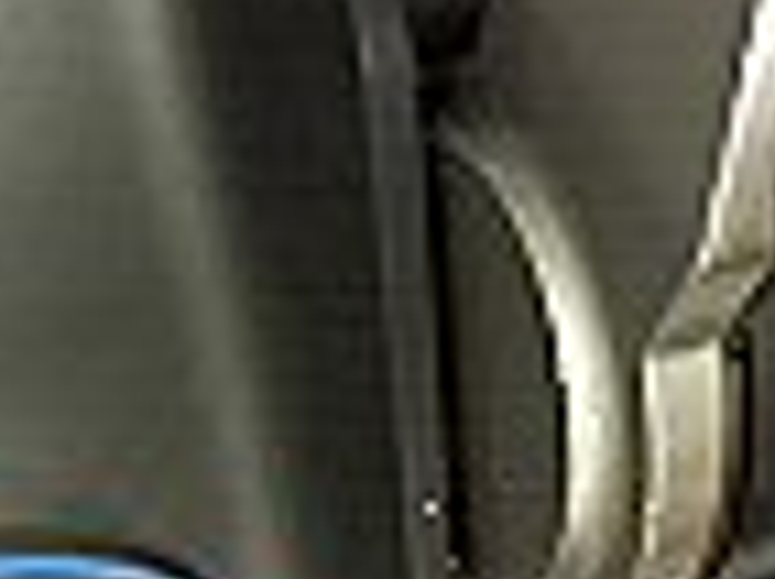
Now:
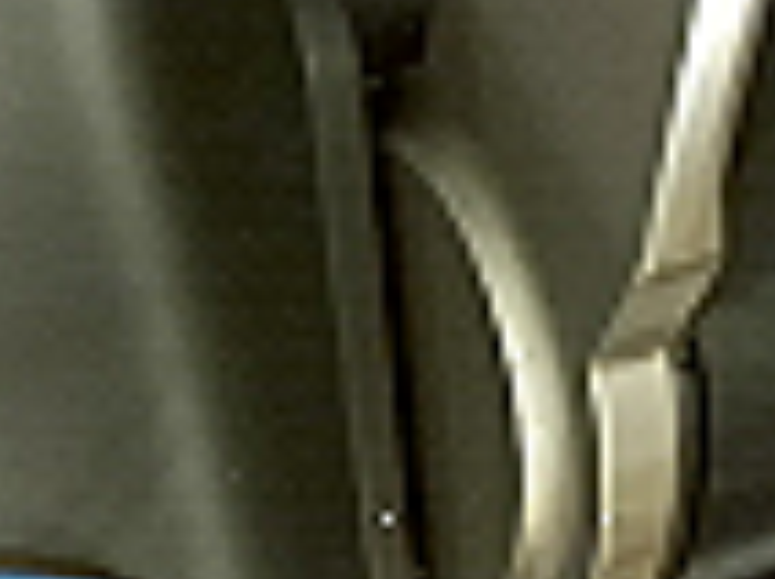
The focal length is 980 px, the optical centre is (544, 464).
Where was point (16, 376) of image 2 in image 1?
[67, 361]
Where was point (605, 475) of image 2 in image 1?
[653, 465]
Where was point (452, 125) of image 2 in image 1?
[507, 118]
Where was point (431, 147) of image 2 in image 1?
[484, 138]
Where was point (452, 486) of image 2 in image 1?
[494, 475]
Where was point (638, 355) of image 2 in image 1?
[692, 344]
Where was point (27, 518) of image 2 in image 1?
[75, 500]
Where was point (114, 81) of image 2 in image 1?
[168, 72]
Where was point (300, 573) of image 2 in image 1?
[338, 559]
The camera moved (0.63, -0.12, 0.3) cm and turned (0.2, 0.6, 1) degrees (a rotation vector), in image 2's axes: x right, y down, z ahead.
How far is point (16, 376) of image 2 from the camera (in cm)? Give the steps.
Same point in image 1: (67, 361)
Lens distortion: small
Corrected for the turn = (67, 361) rotated by (-0.2, -0.6, -1) degrees = (53, 372)
Shift in x = 53 − 16 = 37 px
Pixels from centre = 53 − 544 = -491 px
Depth = (focal length × move right − pixels from centre × move ahead) ÷ shift = (980 × 0.63 − (-491) × 0.3) ÷ 37 = (617.4 − (-147.3)) ÷ 37 = 764.7 ÷ 37 = 20.7 cm
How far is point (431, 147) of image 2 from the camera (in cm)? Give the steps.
Same point in image 1: (484, 138)
Lens distortion: small
Corrected for the turn = (484, 138) rotated by (-0.2, -0.6, -1) degrees = (468, 143)
Shift in x = 468 − 431 = 37 px
Pixels from centre = 468 − 544 = -76 px
Depth = (focal length × move right − pixels from centre × move ahead) ÷ shift = (980 × 0.63 − (-76) × 0.3) ÷ 37 = (617.4 − (-22.8)) ÷ 37 = 640.2 ÷ 37 = 17.3 cm
